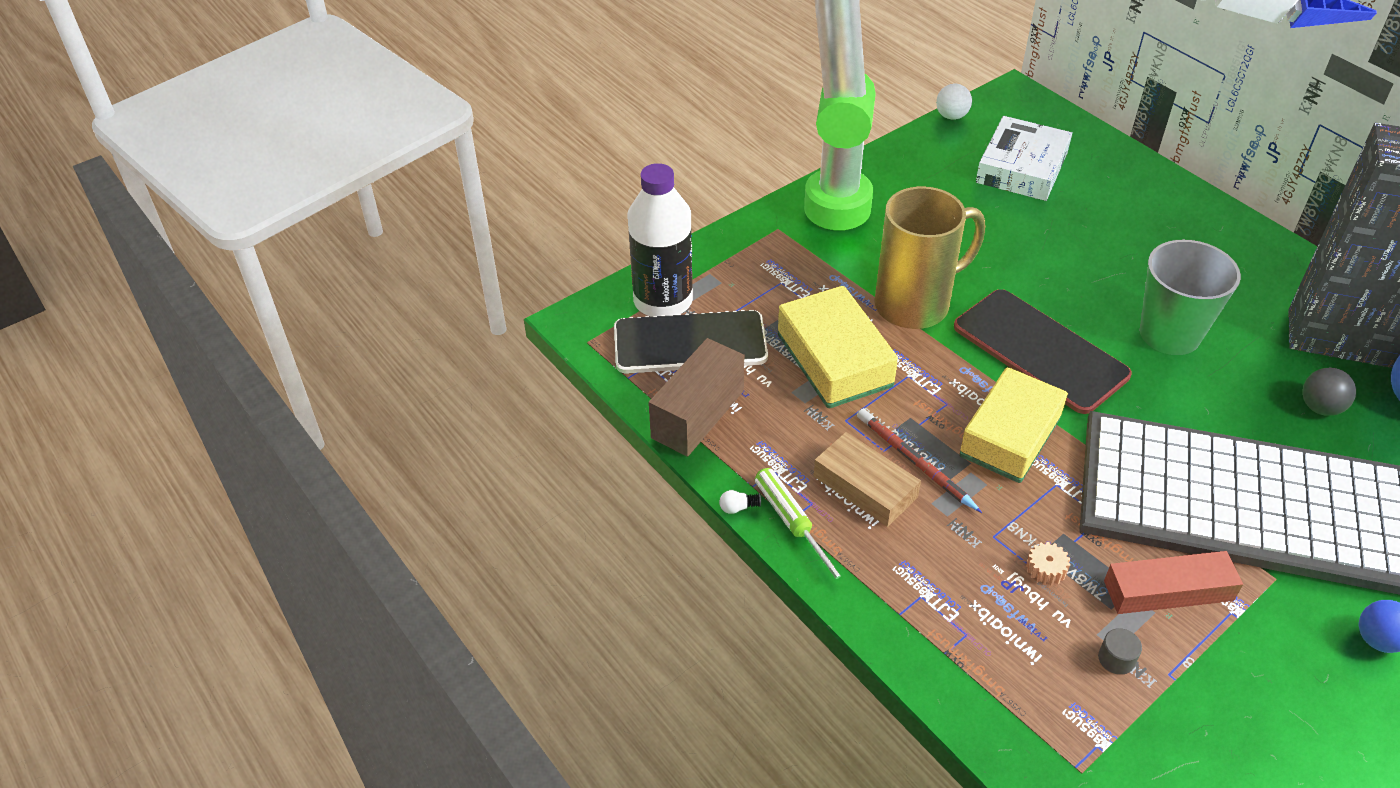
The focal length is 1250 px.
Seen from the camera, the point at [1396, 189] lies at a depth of 41 in.
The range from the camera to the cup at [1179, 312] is 45 in.
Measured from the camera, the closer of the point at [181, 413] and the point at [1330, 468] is the point at [1330, 468].
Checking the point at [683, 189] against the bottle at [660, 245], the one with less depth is the bottle at [660, 245].
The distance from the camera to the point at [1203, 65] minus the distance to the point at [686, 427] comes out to 10 in.
